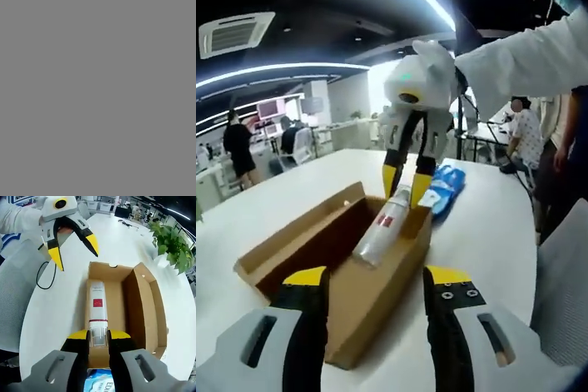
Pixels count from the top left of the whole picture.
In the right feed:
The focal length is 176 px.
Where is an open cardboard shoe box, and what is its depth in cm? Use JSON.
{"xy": [347, 268], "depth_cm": 31.1}
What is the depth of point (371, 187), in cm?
62.8
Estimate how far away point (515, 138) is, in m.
1.317
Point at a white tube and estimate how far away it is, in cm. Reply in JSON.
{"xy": [384, 234], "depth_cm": 18.4}
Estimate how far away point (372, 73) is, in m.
4.706
